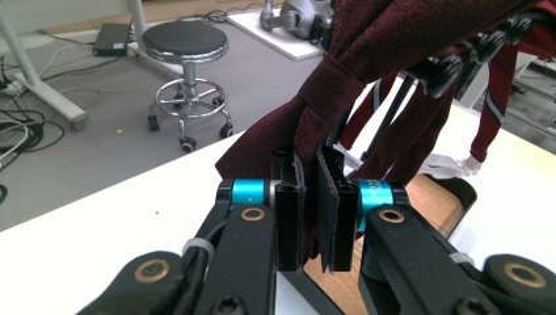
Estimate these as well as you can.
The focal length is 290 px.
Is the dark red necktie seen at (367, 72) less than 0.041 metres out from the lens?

no

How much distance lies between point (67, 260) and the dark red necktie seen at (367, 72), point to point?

248 millimetres

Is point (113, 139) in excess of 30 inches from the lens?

yes

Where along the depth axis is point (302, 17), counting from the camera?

2056 millimetres

